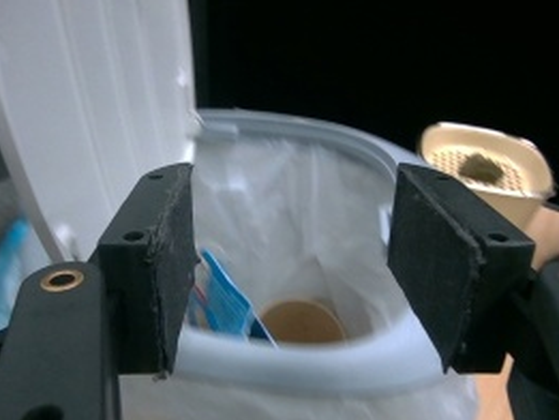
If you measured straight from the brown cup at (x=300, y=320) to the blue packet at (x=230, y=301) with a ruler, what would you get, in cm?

12.1 centimetres

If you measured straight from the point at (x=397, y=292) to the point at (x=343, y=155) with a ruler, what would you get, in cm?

9.6 centimetres

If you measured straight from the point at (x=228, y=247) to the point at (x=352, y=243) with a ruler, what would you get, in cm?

9.0 centimetres

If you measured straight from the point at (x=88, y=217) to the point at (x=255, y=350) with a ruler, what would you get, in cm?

8.2 centimetres

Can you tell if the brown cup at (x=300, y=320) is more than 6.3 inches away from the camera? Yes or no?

yes

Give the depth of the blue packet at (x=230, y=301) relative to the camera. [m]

0.257 metres

